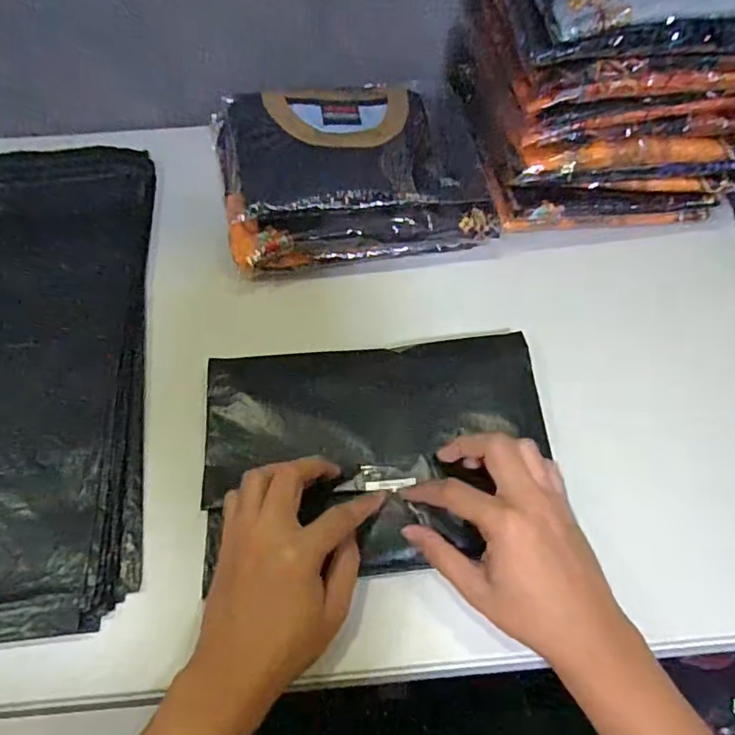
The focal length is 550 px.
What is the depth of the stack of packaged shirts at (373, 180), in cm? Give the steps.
Edges: (223, 187), (477, 155)
Actual span ≈ 26.0 cm
Apparent span = sqrt((477 - 223)^2 + (187 - 155)^2) = 256 px
Distance = focal length * actual span / apparent span = 550 * 26.0 / 256 = 55.9 cm
